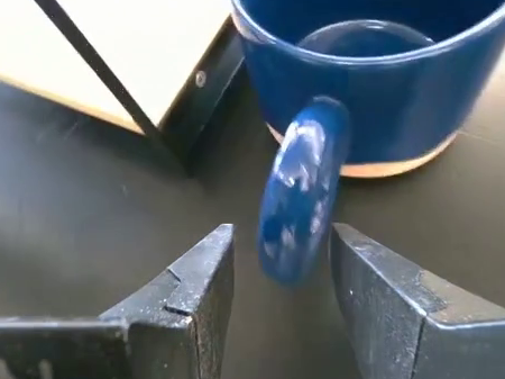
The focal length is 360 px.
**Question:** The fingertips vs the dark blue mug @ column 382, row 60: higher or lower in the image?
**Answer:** lower

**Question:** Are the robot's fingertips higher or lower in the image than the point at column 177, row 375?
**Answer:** higher

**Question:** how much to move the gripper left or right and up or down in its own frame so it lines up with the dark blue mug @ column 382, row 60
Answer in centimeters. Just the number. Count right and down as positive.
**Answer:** [2.7, -5.2]

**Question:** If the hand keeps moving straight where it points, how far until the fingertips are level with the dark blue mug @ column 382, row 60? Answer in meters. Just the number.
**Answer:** 0.019

